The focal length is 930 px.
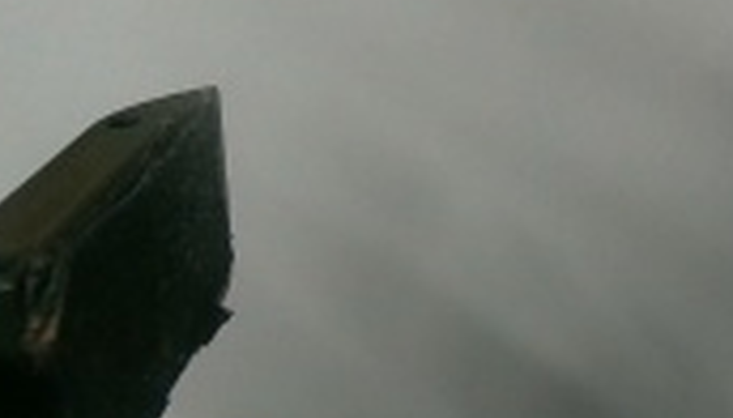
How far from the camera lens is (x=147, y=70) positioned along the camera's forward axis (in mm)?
167

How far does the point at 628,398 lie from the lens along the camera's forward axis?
0.137 m

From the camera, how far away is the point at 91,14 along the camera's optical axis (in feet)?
0.564

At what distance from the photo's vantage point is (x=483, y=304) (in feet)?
0.475

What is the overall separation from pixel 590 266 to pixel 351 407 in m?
0.042

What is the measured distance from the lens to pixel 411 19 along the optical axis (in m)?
0.161

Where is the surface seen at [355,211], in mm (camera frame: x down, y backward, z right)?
(0, -153, -1)

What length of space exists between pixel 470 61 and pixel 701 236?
48 mm

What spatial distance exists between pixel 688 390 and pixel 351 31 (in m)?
0.081

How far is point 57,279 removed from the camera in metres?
0.066

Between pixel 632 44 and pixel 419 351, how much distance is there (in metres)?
0.062

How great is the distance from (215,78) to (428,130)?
39 millimetres

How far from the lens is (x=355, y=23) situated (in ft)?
0.533

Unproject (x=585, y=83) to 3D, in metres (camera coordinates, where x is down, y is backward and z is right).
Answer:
(-0.021, -0.152, 0.037)

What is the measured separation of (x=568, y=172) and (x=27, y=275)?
10.0 centimetres

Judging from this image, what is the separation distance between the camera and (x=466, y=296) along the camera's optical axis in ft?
0.477

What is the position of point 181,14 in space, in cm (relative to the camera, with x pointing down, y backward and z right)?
(-3.5, -16.9, -3.3)

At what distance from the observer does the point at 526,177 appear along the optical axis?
14.9 cm
